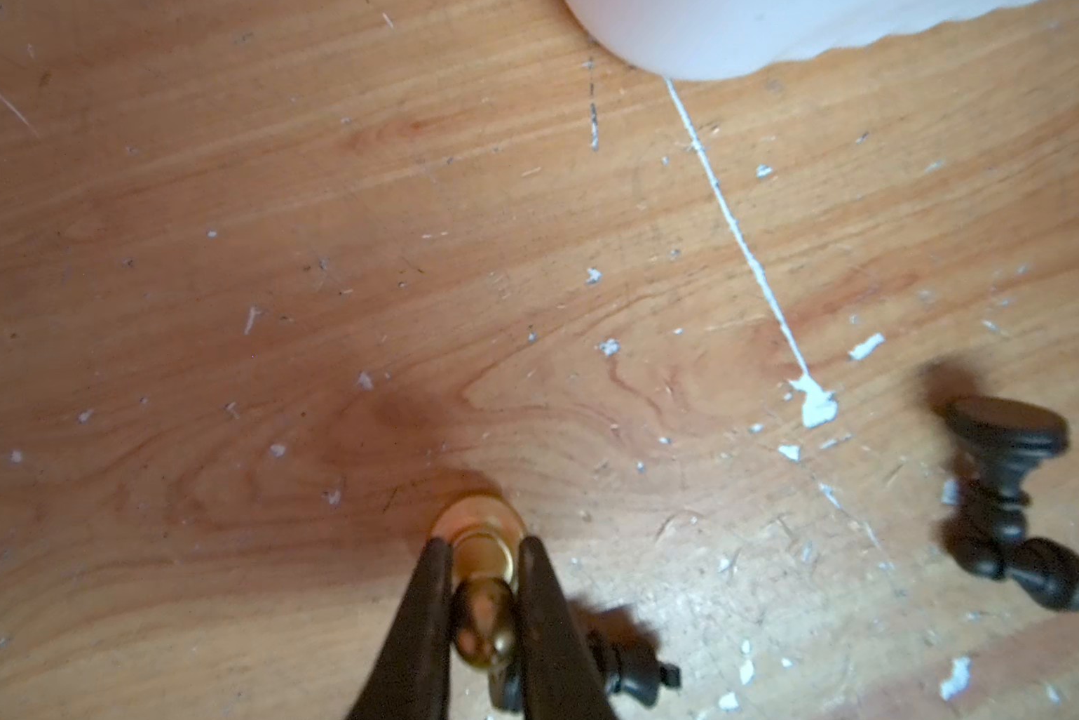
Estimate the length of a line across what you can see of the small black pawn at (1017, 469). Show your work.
True span ~ 4.5 cm
Edge pixels: (1015, 400), (1022, 587)
Apparent span = sqrt((1022 - 1015)**2 + (587 - 400)**2) = 187 px
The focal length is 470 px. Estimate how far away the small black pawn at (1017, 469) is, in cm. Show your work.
Depth = focal length * true span / apparent span = 470 * 4.5 / 187 = 11.3 cm
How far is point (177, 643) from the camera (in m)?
0.116
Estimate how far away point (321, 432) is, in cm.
12.0
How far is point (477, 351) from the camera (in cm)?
12.3
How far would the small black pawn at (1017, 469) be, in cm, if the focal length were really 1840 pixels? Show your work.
Depth = focal length * true span / apparent span = 1840 * 4.5 / 187 = 44.3 cm
